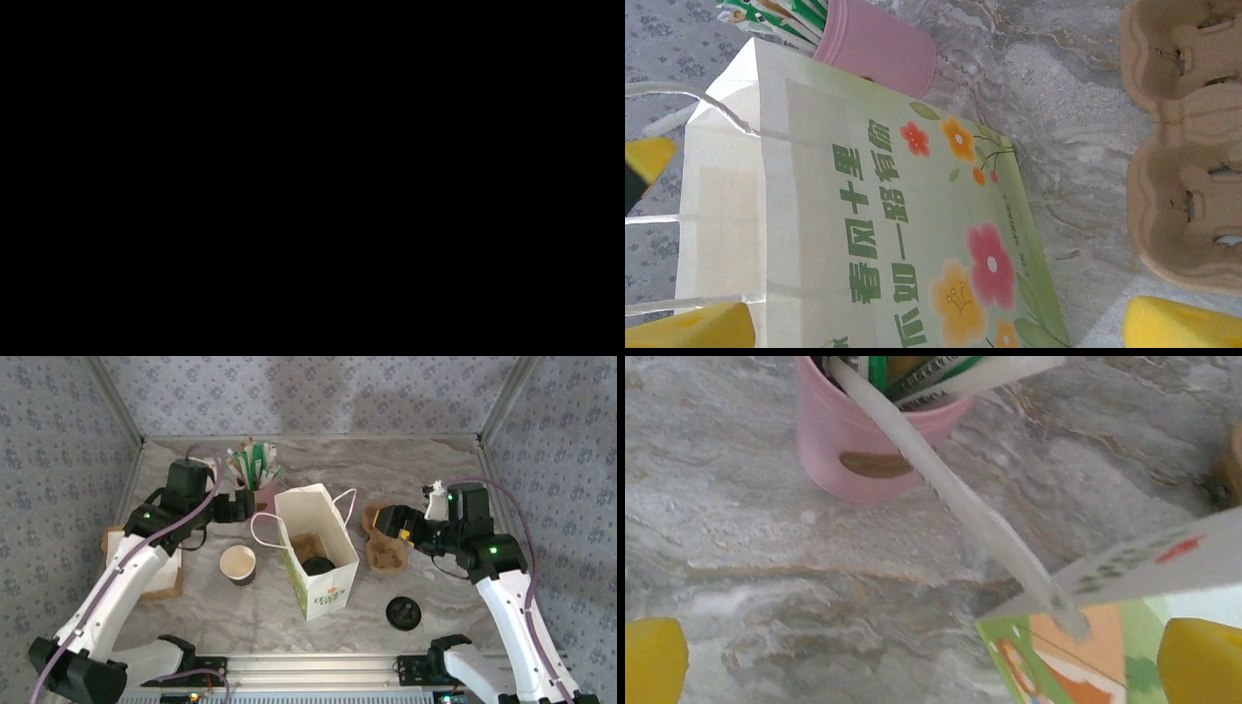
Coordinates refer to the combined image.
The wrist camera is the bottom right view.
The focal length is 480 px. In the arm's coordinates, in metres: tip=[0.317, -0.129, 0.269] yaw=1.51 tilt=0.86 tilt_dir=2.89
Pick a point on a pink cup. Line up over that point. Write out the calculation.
Pink cup: pixel (850, 447)
Going straight down, the gripper lands at: (843, 656)
Error right in the picture ≈ -0.008 m
Error up in the picture ≈ 0.107 m
Picture right, in the arm's axes = (cos(yaw), sin(yaw)) = (cos(1.51), sin(1.51)) = (0.061, 0.998)
Picture up, in the arm's axes = (-sin(yaw), cos(yaw)) = (-0.998, 0.061)
Move = error right × picture right + error up × picture up = -0.008 × (0.061, 0.998) + 0.107 × (-0.998, 0.061) = (-0.107, -0.001) m
Goal = tip + move = (0.317, -0.129) + (-0.107, -0.001) = (0.210, -0.130) m
Distance to move = √((-0.107)² + (-0.001)²) = 0.107 m
Lined up already (within 0.02 m)? 0.107 ≥ 0.02, so no
